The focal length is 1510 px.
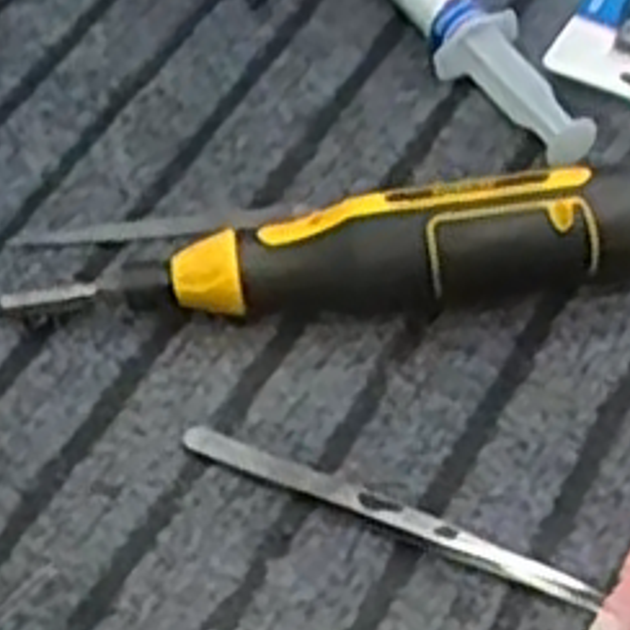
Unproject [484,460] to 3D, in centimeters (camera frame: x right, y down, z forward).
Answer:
(5.1, 4.4, 45.1)

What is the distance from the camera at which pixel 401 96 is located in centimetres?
55.4

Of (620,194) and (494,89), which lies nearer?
(620,194)

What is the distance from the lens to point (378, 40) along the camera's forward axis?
57.4cm

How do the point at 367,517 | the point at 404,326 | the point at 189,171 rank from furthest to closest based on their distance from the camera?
the point at 189,171, the point at 404,326, the point at 367,517

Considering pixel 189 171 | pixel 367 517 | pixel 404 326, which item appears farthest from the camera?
pixel 189 171

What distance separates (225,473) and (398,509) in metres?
0.055

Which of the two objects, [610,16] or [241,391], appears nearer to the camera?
[241,391]

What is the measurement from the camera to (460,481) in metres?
0.447

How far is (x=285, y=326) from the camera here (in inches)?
19.22

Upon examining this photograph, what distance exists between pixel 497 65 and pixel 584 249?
100 millimetres

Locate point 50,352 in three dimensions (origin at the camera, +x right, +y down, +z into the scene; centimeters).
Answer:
(-8.4, 1.2, 48.8)

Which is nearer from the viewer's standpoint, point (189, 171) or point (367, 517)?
point (367, 517)

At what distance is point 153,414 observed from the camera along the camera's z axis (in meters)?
0.470

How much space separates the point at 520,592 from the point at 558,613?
0.50 inches

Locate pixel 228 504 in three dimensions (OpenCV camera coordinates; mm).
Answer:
(-26, 56, 449)

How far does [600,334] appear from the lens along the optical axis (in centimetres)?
48.1

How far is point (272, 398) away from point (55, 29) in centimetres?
19.4

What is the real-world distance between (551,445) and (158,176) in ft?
0.568

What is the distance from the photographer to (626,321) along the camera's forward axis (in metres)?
0.485

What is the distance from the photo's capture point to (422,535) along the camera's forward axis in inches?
16.95

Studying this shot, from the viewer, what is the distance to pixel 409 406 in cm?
46.7

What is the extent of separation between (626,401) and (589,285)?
0.044 meters
